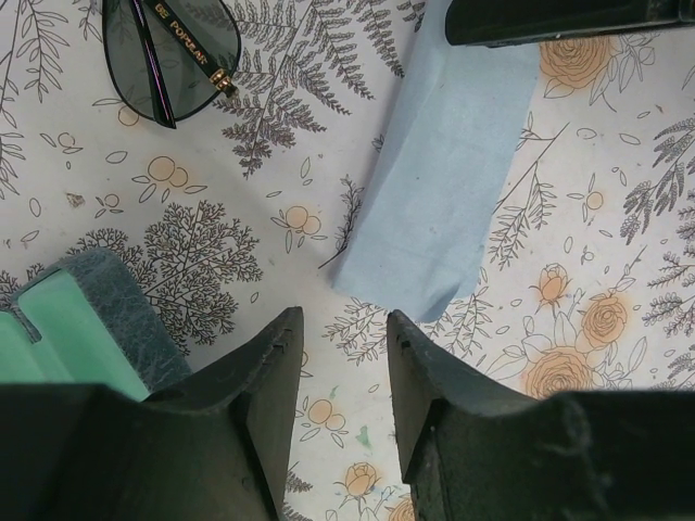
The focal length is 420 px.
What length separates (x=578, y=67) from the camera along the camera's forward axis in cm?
20.0

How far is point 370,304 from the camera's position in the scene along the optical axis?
0.662 ft

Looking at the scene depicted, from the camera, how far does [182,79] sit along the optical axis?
17.3 cm

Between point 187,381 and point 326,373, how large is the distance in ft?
0.412

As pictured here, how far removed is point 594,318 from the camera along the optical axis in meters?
0.224

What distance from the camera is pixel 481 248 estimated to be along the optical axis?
0.678ft

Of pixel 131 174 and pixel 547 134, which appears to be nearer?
pixel 131 174

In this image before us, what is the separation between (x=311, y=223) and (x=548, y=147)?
12.1 cm

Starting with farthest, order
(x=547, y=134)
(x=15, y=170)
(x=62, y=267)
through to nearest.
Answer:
(x=547, y=134), (x=15, y=170), (x=62, y=267)

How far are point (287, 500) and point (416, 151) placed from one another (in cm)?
18.1

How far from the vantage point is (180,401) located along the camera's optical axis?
6.9cm

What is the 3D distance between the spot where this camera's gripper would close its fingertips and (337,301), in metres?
0.050

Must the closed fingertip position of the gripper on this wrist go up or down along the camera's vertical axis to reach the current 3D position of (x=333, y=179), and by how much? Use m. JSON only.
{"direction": "up", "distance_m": 0.057}

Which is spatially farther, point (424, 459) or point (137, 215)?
point (137, 215)

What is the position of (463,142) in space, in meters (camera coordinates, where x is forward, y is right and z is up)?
(0.196, 0.053, 0.057)

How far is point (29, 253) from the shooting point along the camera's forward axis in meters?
0.174

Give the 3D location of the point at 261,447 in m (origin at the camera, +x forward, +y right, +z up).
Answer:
(0.083, -0.017, -0.036)

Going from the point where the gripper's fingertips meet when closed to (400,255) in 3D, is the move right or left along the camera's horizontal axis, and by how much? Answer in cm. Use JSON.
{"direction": "right", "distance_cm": 2.6}

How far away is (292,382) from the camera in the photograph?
128 millimetres

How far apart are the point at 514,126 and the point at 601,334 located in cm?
12.1

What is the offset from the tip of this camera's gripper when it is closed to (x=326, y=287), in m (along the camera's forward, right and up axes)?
(0.048, -0.009, 0.009)

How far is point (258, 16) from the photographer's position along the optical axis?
17.4 cm

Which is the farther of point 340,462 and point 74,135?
point 340,462

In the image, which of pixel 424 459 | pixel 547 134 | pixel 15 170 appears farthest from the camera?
pixel 547 134

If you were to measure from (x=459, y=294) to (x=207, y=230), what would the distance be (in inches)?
4.81

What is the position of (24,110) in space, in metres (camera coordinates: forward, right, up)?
(0.165, -0.128, 0.061)

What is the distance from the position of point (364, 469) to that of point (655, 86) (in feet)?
0.793
